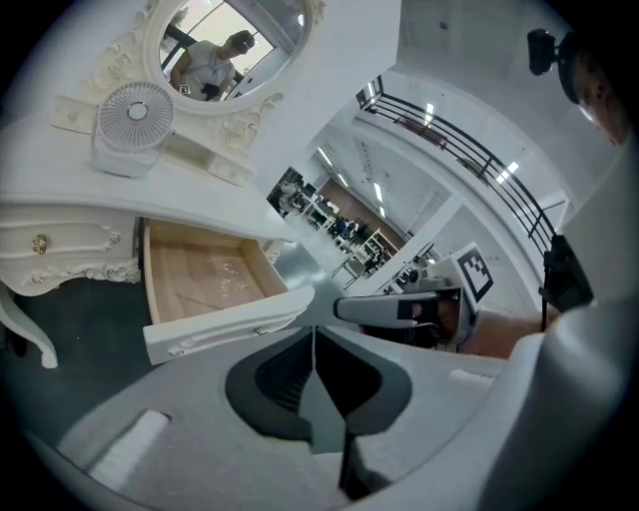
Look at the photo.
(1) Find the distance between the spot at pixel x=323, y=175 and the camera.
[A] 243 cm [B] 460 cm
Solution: [B]
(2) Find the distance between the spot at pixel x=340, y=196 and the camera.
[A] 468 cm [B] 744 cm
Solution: [A]
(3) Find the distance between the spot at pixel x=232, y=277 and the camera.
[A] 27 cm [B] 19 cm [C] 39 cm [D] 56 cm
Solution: [C]
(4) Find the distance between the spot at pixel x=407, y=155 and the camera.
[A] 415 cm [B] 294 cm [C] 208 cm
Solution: [C]
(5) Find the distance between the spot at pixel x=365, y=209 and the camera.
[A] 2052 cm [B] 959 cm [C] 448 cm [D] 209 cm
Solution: [C]
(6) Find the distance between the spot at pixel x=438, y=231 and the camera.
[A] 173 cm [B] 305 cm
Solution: [A]
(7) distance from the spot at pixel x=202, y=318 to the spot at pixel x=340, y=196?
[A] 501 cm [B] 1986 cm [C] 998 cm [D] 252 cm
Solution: [A]
